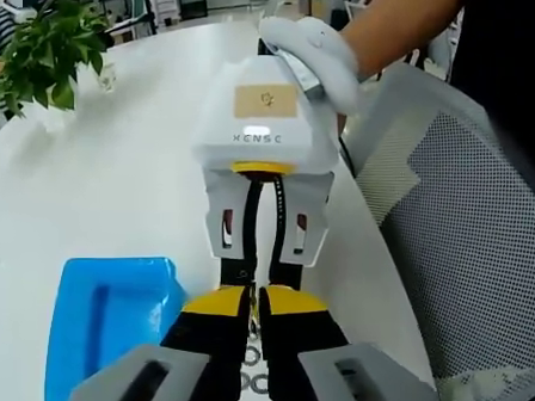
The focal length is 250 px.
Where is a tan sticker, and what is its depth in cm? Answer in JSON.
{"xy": [275, 100], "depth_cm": 9.8}
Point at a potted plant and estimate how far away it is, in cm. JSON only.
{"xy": [57, 39], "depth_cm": 35.9}
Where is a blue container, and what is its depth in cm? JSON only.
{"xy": [118, 303], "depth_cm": 20.9}
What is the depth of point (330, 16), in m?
4.194
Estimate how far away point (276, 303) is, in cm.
8.8
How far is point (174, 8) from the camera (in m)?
4.977
